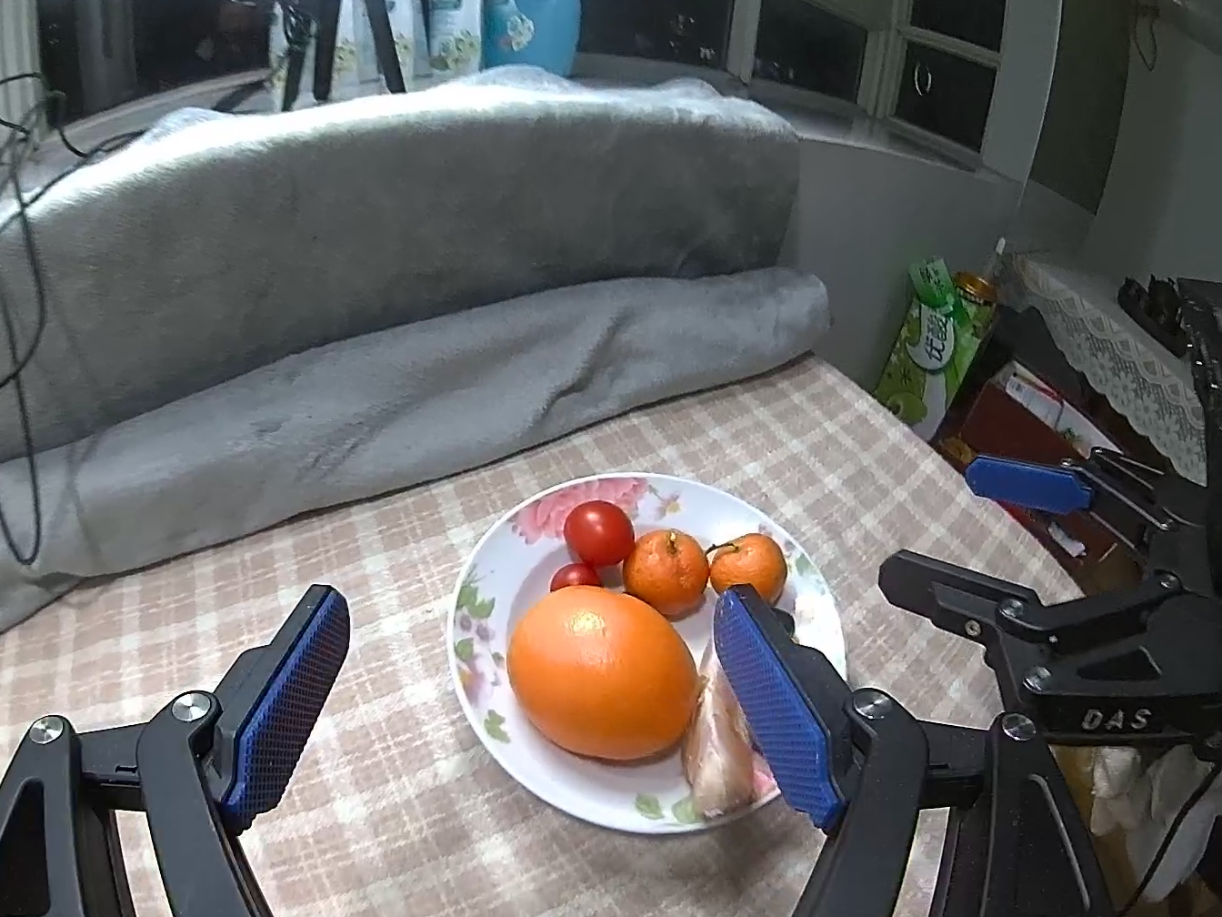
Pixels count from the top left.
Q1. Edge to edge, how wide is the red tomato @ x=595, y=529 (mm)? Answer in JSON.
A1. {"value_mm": 32}

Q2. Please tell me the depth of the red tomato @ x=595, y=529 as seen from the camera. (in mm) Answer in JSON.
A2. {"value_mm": 252}

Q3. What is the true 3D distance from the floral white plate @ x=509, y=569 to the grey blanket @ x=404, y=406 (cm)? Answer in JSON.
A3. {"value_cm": 11.6}

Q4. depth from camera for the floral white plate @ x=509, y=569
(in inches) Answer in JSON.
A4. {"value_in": 9.9}

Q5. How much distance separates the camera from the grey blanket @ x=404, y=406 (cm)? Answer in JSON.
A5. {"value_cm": 31.1}

